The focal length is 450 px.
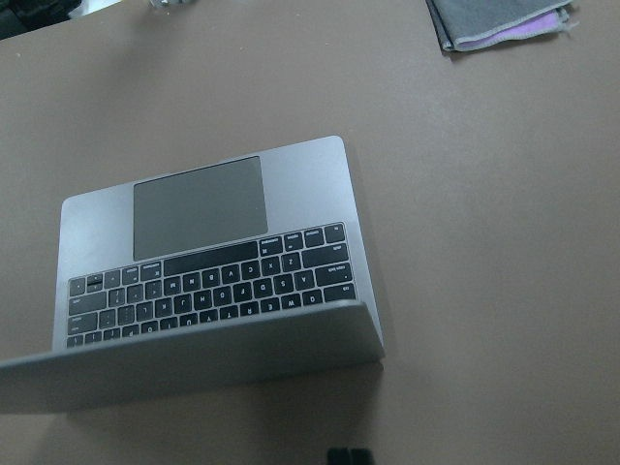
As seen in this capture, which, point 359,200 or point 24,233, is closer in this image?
point 359,200

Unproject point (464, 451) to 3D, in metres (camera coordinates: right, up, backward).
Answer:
(0.115, -0.165, -0.334)

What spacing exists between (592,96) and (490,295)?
21.3cm

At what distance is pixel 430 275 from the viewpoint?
383 millimetres

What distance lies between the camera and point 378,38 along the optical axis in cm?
47.8

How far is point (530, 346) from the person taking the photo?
35.0 cm

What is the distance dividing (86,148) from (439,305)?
413 mm

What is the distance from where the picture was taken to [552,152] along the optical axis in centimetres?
39.9

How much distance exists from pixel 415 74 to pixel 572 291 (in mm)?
251

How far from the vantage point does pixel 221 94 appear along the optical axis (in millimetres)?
493

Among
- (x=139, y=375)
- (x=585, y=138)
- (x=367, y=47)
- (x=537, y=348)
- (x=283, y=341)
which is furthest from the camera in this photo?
(x=367, y=47)

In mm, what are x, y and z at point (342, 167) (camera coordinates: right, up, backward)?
(30, 61, -424)

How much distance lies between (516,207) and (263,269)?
229 millimetres

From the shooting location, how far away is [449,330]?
365 mm

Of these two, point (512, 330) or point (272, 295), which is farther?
point (272, 295)

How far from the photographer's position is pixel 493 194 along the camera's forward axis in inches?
15.62

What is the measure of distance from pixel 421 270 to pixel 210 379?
0.634 feet

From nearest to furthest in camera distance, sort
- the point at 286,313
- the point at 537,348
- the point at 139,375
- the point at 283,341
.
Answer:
the point at 286,313 < the point at 283,341 < the point at 139,375 < the point at 537,348

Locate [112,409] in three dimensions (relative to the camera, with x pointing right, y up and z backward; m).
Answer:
(-0.176, -0.158, -0.397)

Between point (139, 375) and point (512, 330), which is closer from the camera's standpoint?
point (139, 375)

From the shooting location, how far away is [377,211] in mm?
412

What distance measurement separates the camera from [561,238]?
37.3cm

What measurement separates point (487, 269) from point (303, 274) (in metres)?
0.156
